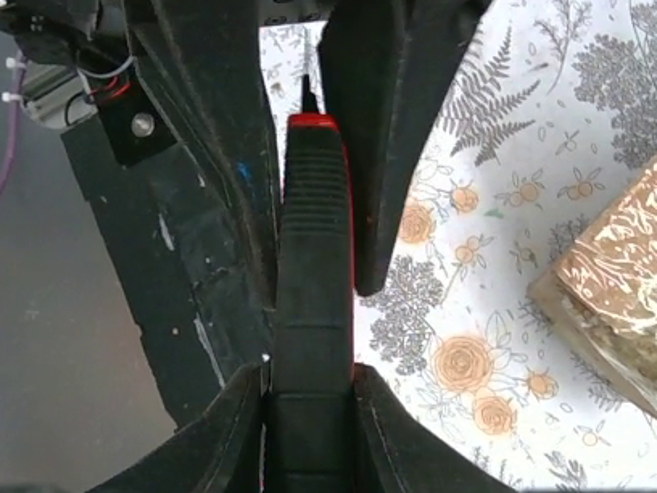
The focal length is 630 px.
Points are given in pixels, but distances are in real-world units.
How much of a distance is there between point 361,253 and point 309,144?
3.2 cm

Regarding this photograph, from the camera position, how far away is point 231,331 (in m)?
0.491

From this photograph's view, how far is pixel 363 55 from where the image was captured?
0.148m

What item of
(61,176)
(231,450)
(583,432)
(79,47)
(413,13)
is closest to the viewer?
(231,450)

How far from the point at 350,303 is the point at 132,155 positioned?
42.8 cm

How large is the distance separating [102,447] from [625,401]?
15.91 inches

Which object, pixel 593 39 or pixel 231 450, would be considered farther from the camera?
pixel 593 39

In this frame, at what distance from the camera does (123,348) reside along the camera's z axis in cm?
51.4

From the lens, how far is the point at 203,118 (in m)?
0.131

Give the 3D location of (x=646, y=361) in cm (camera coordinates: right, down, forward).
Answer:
(11.3, 4.1, 22.3)

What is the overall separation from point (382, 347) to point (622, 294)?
0.250m

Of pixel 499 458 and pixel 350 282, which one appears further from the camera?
pixel 499 458

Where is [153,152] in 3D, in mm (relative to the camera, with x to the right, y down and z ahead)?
(-142, -76, 519)

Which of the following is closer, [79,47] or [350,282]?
[350,282]

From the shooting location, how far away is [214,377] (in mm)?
491

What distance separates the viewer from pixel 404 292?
460 millimetres

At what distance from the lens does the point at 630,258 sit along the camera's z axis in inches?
8.89

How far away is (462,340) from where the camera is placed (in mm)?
447

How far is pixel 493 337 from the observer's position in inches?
17.39

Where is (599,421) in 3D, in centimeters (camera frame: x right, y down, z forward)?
(18.3, 11.8, 42.0)

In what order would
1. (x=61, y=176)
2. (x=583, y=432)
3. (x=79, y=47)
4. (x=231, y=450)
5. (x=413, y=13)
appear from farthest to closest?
(x=61, y=176), (x=79, y=47), (x=583, y=432), (x=413, y=13), (x=231, y=450)

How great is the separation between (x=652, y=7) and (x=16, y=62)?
1.649 ft

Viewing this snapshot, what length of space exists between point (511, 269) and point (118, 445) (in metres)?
0.342
